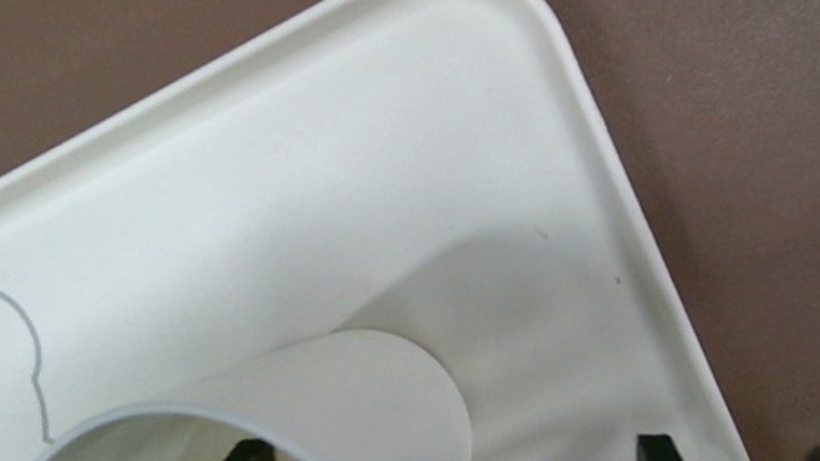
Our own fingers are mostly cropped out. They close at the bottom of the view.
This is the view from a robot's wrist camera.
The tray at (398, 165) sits 7 cm from the gripper's fingertips.
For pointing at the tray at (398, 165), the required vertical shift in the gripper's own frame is up.
